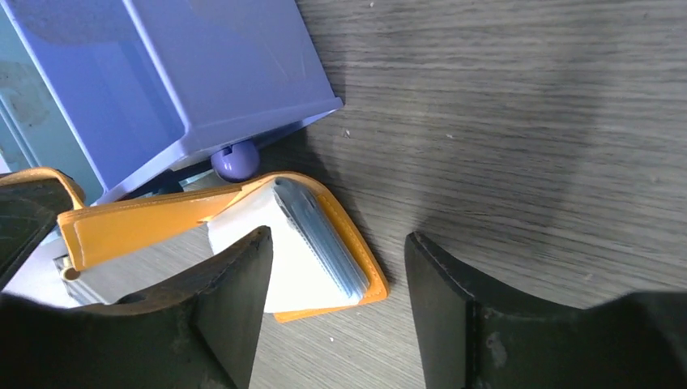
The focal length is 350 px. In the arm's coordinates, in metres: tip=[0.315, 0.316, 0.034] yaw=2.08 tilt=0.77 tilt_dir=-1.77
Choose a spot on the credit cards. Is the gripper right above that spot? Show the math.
Credit cards: pixel (320, 235)
Where the gripper would land: (338, 235)
Gap right in the picture ≈ -0.003 m
Gap up in the picture ≈ 0.002 m
Picture right, in the arm's axes = (cos(yaw), sin(yaw)) = (cos(2.08), sin(2.08)) = (-0.487, 0.873)
Picture up, in the arm's axes = (-sin(yaw), cos(yaw)) = (-0.873, -0.487)
Move = gap right · picture right + gap up · picture up = -0.003 · (-0.487, 0.873) + 0.002 · (-0.873, -0.487) = (0.000, -0.004) m
Target = tip + move = (0.315, 0.316) + (0.000, -0.004) = (0.315, 0.312) m
Length of the move = √(0.000² + (-0.004)²) = 0.004 m
Lined up (within 0.02 m)? 0.004 < 0.02, so yes
